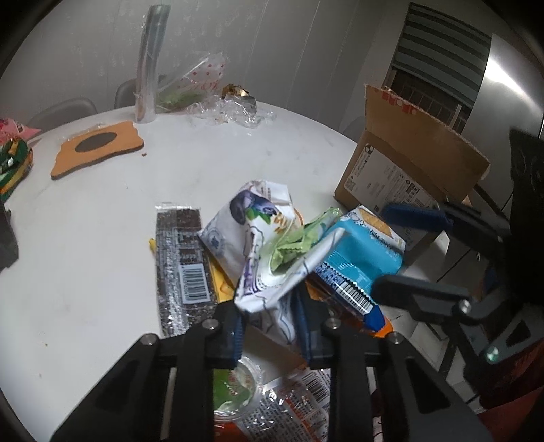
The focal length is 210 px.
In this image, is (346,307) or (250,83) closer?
(346,307)

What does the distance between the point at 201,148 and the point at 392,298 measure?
34.3 cm

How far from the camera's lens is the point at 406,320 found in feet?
0.564

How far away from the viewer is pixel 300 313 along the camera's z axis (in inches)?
3.49

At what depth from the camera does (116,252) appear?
15.1 cm

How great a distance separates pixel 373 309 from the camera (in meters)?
0.135

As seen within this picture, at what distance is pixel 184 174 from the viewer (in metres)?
0.256

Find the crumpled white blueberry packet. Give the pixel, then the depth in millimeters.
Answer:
(252, 238), 104 millimeters

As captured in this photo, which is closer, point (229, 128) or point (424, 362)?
point (424, 362)

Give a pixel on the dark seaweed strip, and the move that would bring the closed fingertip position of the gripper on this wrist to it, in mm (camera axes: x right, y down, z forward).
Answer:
(182, 262), offset (-64, -11, 9)

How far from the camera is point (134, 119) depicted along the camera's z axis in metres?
0.385

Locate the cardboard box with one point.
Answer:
[408, 163]

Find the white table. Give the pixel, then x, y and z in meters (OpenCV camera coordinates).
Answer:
(102, 204), at (-0.198, -0.030, 0.184)

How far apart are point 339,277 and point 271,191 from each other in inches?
3.31

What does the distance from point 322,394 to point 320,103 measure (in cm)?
186.9

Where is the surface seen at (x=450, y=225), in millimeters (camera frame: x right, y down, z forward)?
(137, -3, 115)

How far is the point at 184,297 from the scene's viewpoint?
0.121 metres

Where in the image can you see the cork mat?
(97, 146)

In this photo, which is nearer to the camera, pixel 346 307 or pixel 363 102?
pixel 346 307

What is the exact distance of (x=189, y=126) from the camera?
387 millimetres

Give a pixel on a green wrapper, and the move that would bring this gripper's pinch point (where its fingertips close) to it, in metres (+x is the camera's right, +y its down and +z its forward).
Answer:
[296, 238], offset (0.014, -0.030, -0.014)

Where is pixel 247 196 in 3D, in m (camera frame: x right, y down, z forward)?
(-0.014, -0.019, 0.118)

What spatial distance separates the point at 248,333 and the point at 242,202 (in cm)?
9.3
